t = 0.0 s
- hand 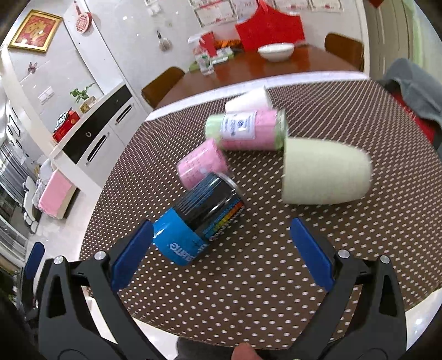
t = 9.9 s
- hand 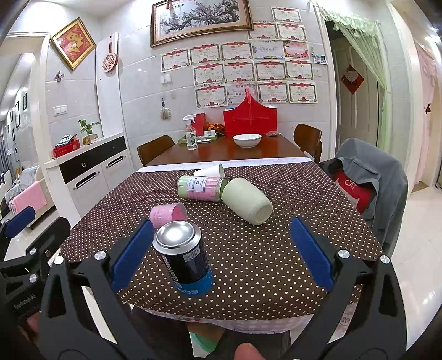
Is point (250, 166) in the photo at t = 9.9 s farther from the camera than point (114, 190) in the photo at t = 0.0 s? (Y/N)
Y
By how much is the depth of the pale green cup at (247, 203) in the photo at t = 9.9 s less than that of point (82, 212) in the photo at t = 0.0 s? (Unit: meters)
1.364 meters
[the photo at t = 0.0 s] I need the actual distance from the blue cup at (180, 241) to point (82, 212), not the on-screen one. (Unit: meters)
about 2.474 meters
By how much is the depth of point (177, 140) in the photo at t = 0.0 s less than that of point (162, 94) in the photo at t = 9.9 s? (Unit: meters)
1.029 meters
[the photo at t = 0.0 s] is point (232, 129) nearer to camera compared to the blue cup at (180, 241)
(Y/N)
N
